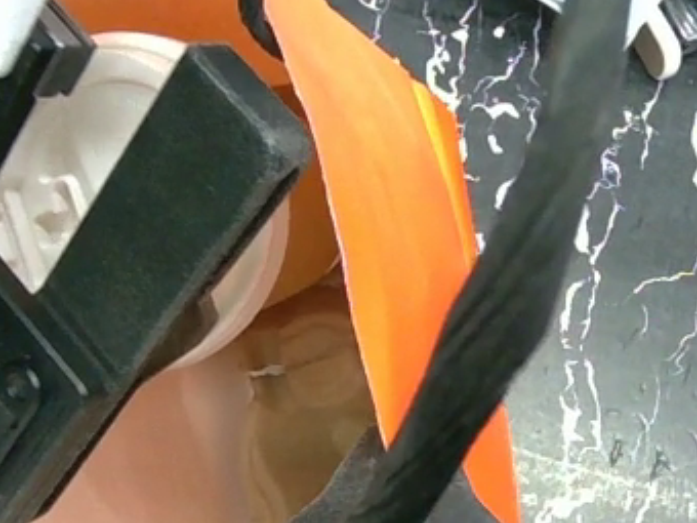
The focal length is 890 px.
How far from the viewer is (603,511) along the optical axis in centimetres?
39.9

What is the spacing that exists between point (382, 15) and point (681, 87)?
16.7cm

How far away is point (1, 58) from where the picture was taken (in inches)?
4.57

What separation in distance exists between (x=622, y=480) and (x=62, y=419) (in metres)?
0.319

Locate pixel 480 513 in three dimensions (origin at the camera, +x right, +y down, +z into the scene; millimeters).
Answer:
(15, 29, 100)

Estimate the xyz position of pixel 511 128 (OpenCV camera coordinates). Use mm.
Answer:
(87, -70, 471)

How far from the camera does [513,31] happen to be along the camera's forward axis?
491mm

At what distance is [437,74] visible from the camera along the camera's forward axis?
1.595ft

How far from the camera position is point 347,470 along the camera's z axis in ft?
0.393

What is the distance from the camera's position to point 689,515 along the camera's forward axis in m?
0.395

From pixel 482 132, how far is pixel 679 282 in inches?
5.06

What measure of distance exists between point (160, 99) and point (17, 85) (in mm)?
19

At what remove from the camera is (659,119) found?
18.35 inches

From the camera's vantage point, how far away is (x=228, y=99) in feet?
0.415

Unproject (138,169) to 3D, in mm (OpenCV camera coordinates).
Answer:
(-30, -13, 135)

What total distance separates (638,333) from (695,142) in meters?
0.111

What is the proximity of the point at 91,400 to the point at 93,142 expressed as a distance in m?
0.108

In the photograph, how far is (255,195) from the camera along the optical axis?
0.127 meters
